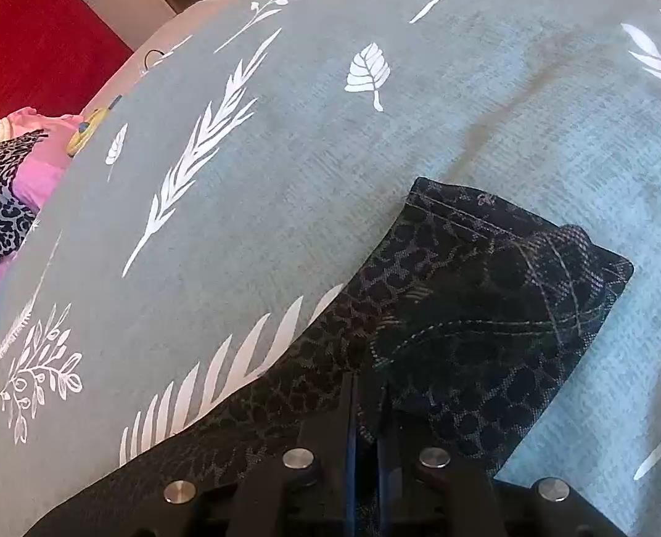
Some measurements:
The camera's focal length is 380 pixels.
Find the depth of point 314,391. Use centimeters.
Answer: 16.7 cm
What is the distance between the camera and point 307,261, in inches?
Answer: 9.1 in
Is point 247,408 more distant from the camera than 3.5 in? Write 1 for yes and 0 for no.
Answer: 1
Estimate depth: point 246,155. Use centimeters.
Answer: 31.4 cm
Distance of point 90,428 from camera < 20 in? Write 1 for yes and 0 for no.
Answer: 1
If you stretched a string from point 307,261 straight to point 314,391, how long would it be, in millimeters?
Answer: 87 mm
